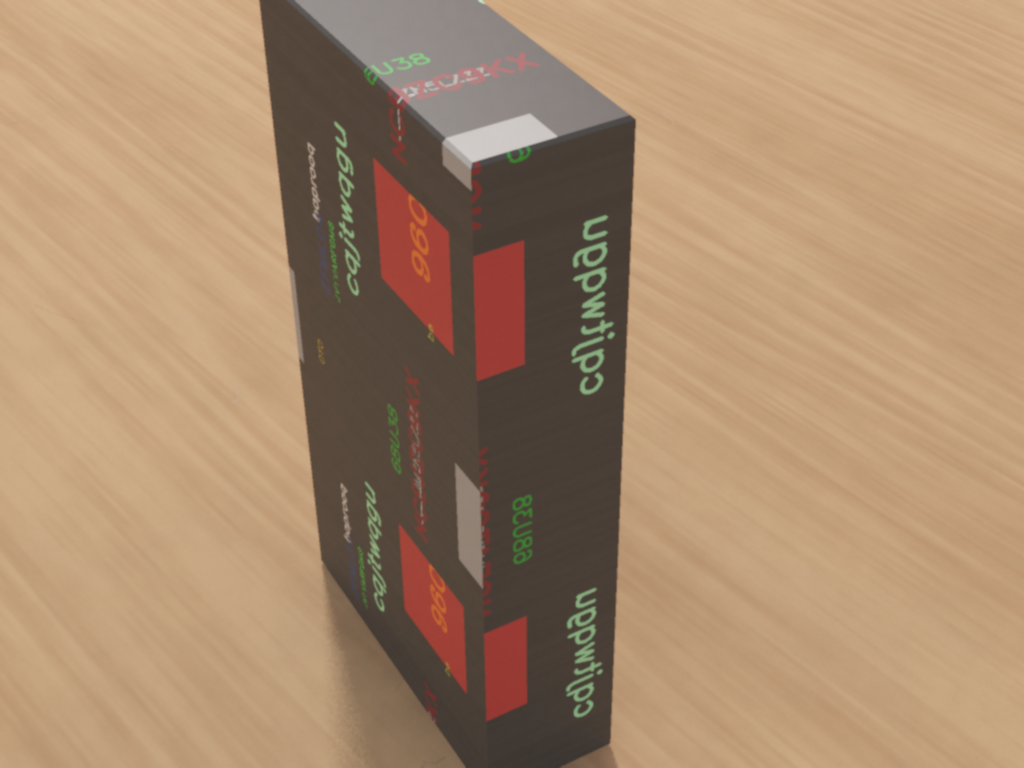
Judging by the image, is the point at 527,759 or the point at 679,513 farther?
the point at 679,513

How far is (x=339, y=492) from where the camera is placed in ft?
1.42

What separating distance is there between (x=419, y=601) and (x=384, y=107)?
0.13 meters

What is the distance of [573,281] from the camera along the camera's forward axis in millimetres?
324

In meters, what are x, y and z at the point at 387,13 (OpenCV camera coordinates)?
(-0.026, -0.076, 0.344)

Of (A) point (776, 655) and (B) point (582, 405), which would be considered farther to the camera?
(A) point (776, 655)

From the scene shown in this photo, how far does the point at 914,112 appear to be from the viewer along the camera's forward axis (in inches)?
26.52

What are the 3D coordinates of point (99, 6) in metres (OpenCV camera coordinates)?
(-0.187, -0.172, 0.758)

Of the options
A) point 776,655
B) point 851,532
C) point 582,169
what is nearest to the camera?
point 582,169

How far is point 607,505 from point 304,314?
95 mm

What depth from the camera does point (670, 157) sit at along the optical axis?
2.124ft

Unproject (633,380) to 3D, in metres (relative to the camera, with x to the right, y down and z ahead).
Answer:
(0.039, -0.001, 0.537)

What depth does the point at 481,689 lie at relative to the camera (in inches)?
15.10

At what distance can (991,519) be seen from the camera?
19.05 inches

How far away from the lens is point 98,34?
736 mm

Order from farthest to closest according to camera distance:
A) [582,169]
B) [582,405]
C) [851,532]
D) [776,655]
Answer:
[851,532]
[776,655]
[582,405]
[582,169]

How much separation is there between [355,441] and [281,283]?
7.33 inches

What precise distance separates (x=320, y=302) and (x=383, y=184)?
6.7cm

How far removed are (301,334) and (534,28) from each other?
1.163 ft

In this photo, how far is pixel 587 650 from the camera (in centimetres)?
39.3

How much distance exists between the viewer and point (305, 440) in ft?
1.69

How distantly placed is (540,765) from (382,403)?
0.10 meters

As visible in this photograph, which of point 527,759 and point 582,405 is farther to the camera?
point 527,759
